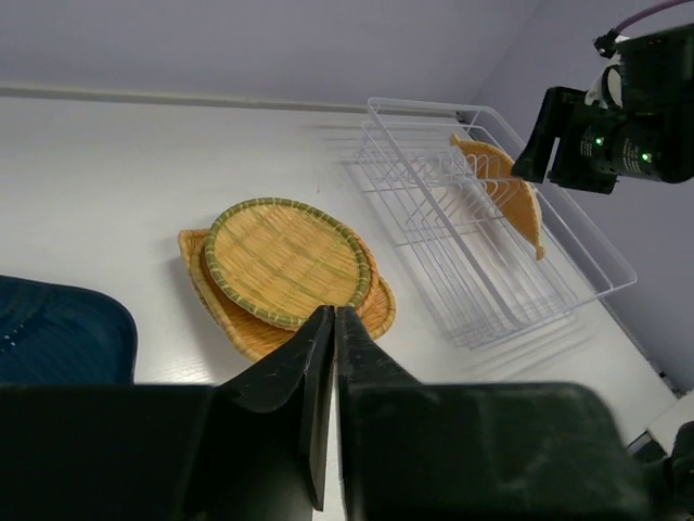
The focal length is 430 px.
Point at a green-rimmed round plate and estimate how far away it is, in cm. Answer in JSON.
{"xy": [283, 259], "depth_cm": 46.9}
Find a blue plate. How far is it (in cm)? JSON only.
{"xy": [63, 335], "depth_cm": 37.3}
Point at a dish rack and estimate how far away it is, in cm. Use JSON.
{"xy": [471, 227], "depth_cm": 74.5}
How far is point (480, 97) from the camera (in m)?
0.971
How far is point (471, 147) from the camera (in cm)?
73.9
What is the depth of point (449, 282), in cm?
63.8
